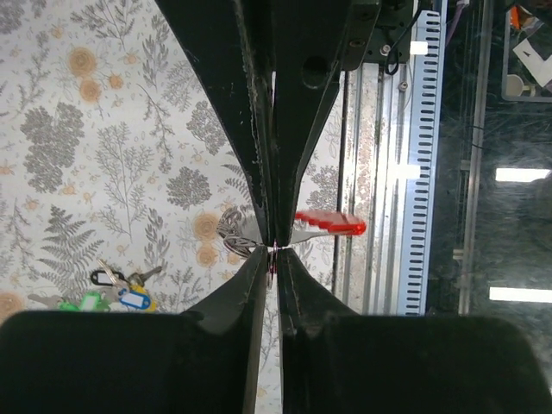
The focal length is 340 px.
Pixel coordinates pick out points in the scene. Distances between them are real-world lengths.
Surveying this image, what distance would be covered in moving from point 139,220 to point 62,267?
0.132 meters

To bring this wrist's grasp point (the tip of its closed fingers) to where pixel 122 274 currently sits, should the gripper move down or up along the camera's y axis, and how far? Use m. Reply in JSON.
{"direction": "down", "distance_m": 0.071}

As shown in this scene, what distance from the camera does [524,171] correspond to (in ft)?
1.512

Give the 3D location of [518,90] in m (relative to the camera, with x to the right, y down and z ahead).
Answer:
(0.332, -0.166, 0.456)

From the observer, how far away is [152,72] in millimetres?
460

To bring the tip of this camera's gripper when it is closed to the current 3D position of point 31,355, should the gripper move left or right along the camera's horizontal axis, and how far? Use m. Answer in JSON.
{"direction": "left", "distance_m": 0.019}

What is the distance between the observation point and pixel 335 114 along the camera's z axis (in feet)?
1.518

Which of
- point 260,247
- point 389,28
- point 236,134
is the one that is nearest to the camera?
point 236,134

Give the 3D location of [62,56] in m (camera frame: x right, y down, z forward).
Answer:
(-0.299, -0.216, 0.460)

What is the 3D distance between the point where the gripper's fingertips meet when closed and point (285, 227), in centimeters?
1.9

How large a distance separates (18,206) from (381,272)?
0.523 meters

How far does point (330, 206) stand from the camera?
468 millimetres

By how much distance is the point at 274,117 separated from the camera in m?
0.106

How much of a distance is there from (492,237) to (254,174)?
469 mm

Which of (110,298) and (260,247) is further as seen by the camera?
(110,298)

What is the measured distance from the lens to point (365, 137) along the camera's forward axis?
0.463 m

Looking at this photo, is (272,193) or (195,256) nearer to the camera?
(272,193)

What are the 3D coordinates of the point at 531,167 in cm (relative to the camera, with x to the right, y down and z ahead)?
(35.3, -6.1, 46.0)

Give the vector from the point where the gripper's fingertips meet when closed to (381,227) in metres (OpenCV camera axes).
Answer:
(0.149, 0.003, 0.320)

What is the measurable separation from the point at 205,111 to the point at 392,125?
25.8cm

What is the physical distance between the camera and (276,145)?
111 mm

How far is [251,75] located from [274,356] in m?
0.457

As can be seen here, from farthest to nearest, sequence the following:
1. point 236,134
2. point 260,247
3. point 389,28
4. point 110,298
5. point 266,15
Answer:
point 110,298, point 389,28, point 260,247, point 236,134, point 266,15

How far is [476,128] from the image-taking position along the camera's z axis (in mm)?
460

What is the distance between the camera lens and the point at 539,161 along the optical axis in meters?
0.460

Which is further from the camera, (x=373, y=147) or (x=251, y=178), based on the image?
(x=373, y=147)

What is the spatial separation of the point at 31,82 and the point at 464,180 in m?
0.619
